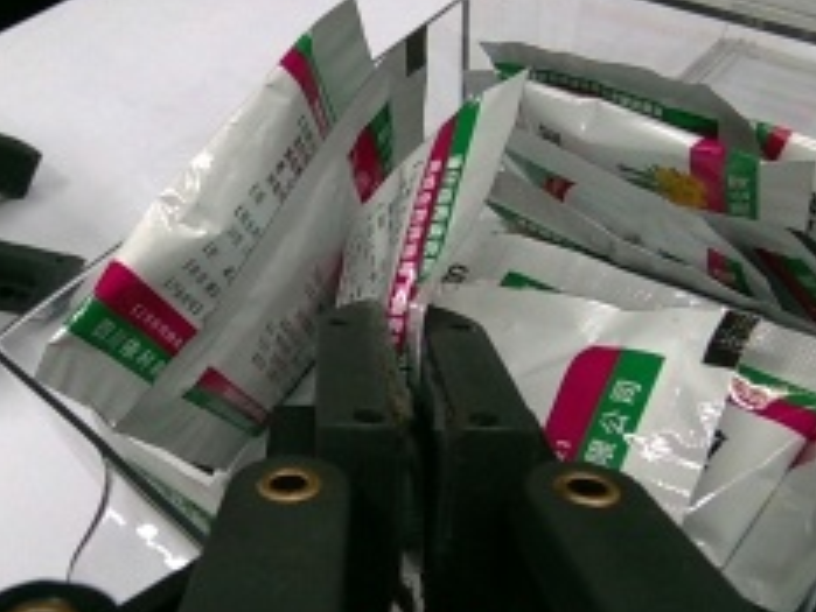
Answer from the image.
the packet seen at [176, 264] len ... 8.2 cm
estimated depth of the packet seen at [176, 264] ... 13.1 cm
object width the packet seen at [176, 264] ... 1.8 cm
